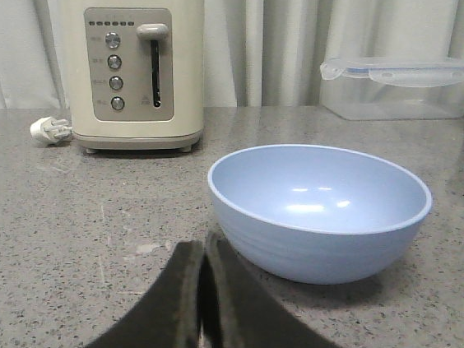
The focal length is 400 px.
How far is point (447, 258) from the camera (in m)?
0.275
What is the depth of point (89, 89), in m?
0.414
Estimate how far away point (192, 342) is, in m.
0.072
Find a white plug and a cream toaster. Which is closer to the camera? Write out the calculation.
White plug: at (49, 129), depth ≈ 47.4 cm
Cream toaster: at (134, 71), depth ≈ 40.5 cm
Comparison: 40.5 < 47.4
Closer to the camera: cream toaster
